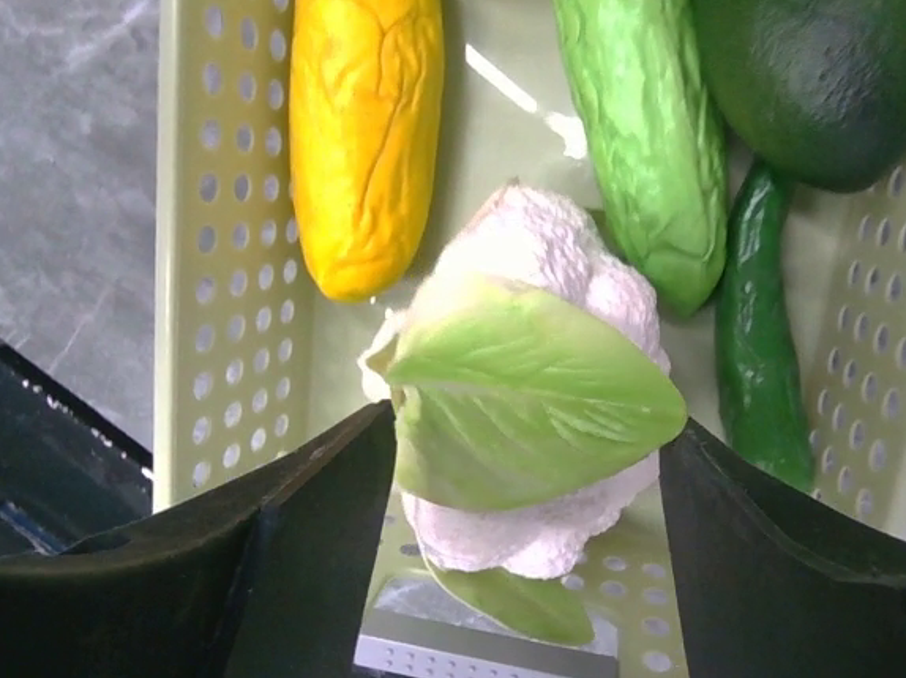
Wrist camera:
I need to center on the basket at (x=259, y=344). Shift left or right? Left
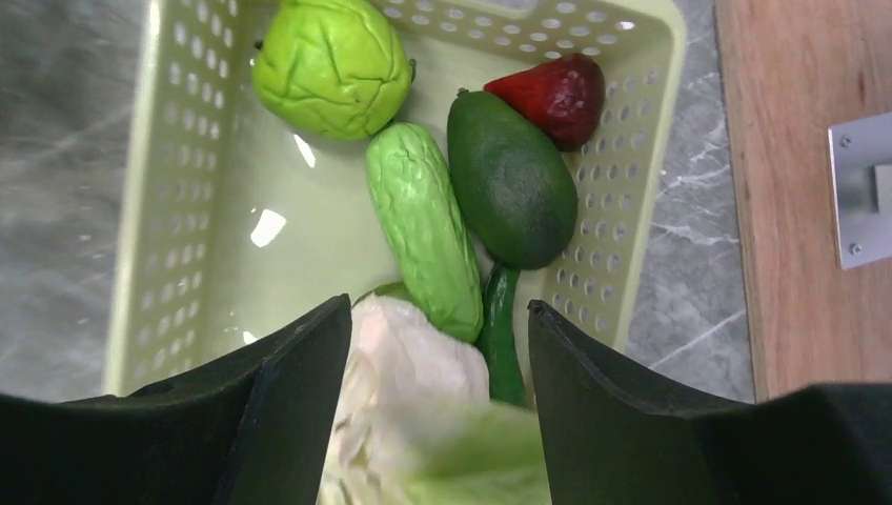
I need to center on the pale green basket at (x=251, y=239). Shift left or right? Left
